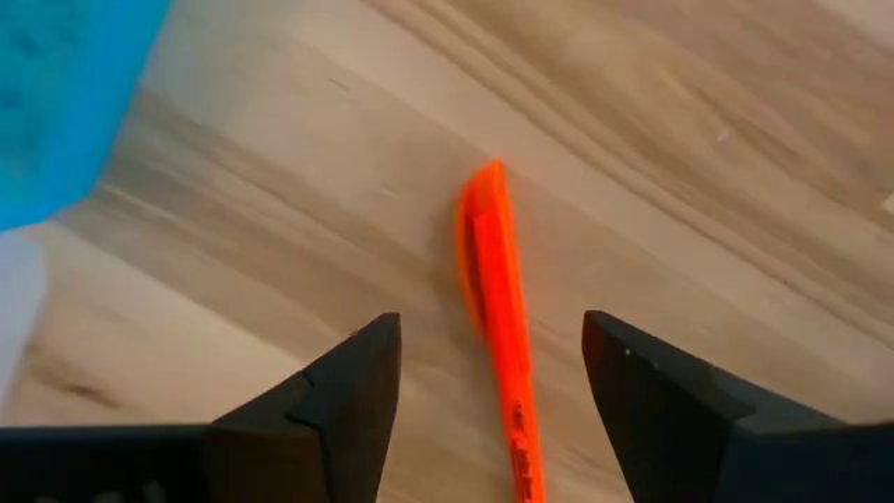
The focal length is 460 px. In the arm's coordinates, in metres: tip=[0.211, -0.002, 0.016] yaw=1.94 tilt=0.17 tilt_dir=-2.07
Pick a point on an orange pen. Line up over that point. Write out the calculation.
Orange pen: pixel (485, 232)
Spot straight below the gripper: (502, 298)
Offset right in the image ≈ -0.005 m
Offset up in the image ≈ 0.019 m
Image right, in the arm's axes = (cos(yaw), sin(yaw)) = (cos(1.94), sin(1.94)) = (-0.361, 0.933)
Image up, in the arm's axes = (-sin(yaw), cos(yaw)) = (-0.933, -0.361)
Move = offset right × image right + offset up × image up = -0.005 × (-0.361, 0.933) + 0.019 × (-0.933, -0.361) = (-0.016, -0.012) m
Target = tip + move = (0.211, -0.002) + (-0.016, -0.012) = (0.195, -0.014) m
Distance to move = √((-0.016)² + (-0.012)²) = 0.02000 m
Lined up before the move (within 0.02 m)? 0.02000 ≥ 0.02, so no
